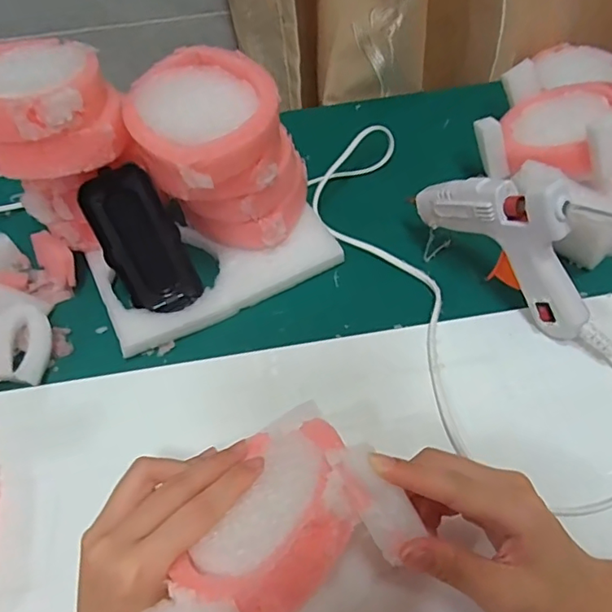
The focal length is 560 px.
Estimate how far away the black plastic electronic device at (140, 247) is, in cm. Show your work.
Edge pixels: (106, 167), (174, 312)
Actual size: about 11.7 cm
Size in pixels = sqrt((174 - 106)^2 + (312 - 167)^2) = 160 px
Distance from the camera = focal length * actual size / size in pixels = 560 * 11.7 / 160 = 41.0 cm
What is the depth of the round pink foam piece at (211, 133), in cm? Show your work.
Edge pixels: (124, 123), (281, 123)
Actual size: about 10.6 cm
Size in pixels = 281 - 124 = 157 px
Distance from the camera = focal length * actual size / size in pixels = 560 * 10.6 / 157 = 37.8 cm
